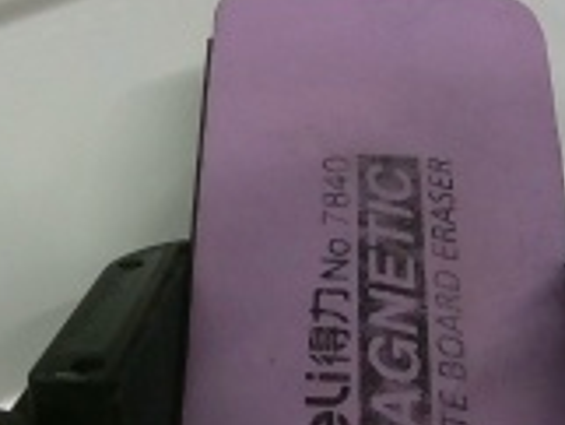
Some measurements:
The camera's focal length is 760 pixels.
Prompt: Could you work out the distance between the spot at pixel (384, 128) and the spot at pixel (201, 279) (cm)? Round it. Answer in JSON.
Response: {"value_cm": 3}

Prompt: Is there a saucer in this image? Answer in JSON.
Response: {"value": false}

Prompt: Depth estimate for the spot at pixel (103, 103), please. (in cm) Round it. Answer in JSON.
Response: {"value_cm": 15}

